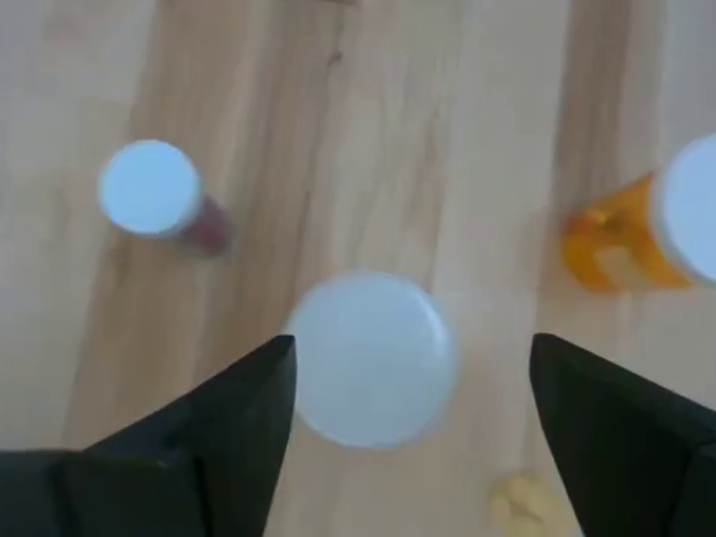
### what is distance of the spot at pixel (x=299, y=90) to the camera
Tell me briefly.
Close to 20.3 centimeters.

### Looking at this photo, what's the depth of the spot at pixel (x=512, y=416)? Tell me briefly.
Looks like 19.4 centimeters.

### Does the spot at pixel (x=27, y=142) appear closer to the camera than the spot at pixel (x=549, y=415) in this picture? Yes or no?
No.

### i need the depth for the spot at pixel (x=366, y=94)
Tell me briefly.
The spot at pixel (x=366, y=94) sits about 20.5 centimeters away.

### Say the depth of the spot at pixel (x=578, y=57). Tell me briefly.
Somewhere near 21.5 centimeters.

